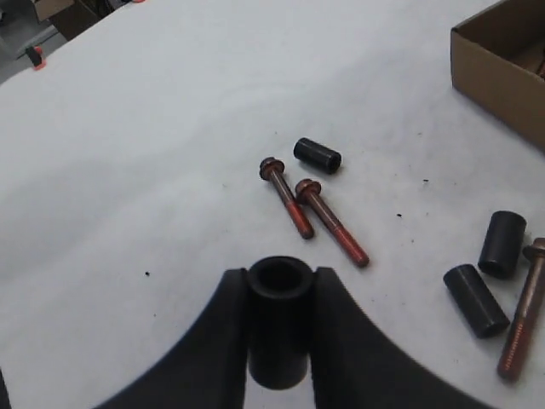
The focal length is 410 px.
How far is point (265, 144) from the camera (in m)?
0.352
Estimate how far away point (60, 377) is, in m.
0.282
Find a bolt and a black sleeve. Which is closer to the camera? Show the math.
Bolt: at (521, 316), depth ≈ 20.9 cm
Black sleeve: at (280, 319), depth ≈ 10.4 cm
Depths: 10.4 < 20.9
Closer: black sleeve
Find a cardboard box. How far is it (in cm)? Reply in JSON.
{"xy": [502, 64], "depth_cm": 26.1}
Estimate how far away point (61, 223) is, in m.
0.374
